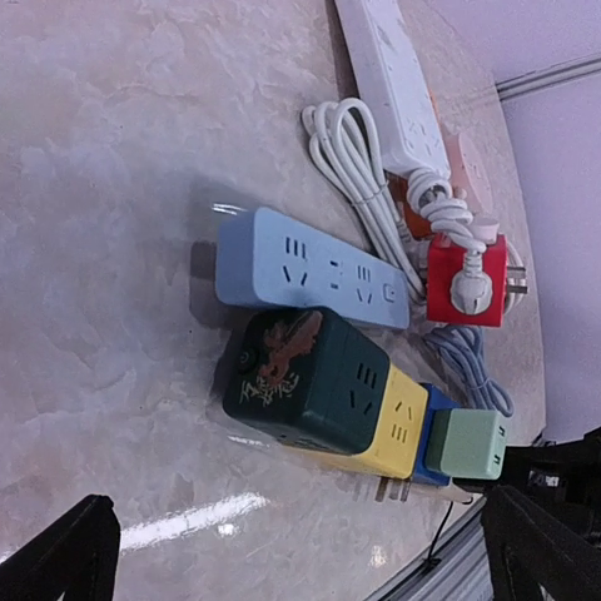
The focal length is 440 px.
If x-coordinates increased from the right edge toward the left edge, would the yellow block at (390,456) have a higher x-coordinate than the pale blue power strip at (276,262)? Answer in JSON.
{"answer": "no"}
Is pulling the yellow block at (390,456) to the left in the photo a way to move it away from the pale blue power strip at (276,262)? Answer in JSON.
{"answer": "no"}
